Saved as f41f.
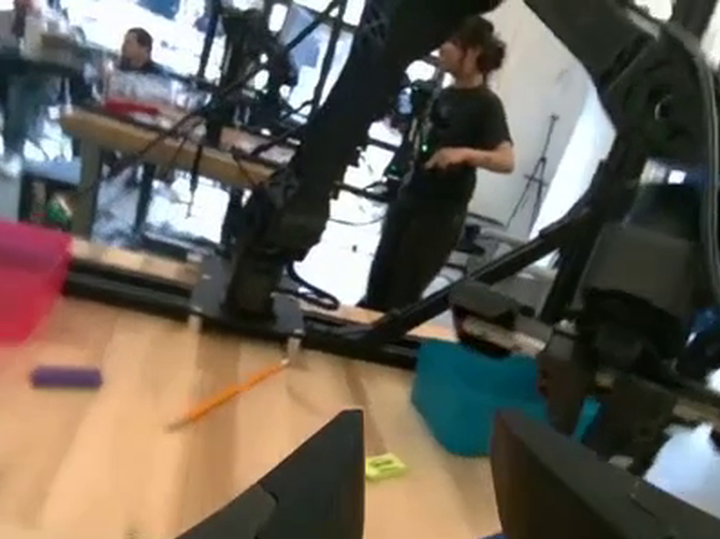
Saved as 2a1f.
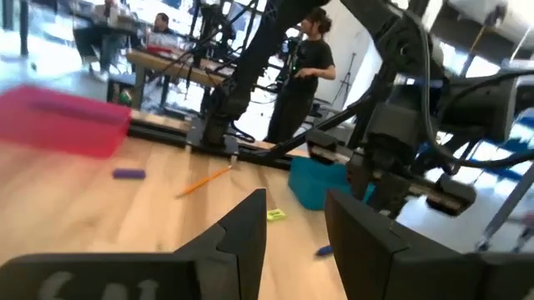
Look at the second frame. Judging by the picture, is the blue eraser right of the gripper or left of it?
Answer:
left
